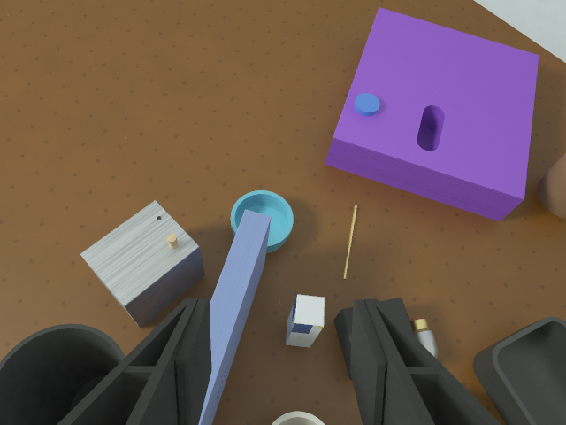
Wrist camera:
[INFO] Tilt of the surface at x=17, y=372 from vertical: 7 degrees
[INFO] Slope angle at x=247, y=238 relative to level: 0 degrees
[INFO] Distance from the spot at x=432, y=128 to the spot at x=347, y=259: 18.6 centimeters
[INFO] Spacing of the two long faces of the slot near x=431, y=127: 2.3 centimeters
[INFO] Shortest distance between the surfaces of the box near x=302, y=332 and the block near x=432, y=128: 17.2 centimeters
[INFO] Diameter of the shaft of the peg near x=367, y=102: 2.6 centimeters
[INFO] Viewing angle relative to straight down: 28 degrees
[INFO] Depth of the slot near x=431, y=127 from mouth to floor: 3.5 centimeters
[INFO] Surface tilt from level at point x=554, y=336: 90 degrees
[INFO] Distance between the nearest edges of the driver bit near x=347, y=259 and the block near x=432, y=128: 3.8 centimeters
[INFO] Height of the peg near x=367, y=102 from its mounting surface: 0.7 centimeters
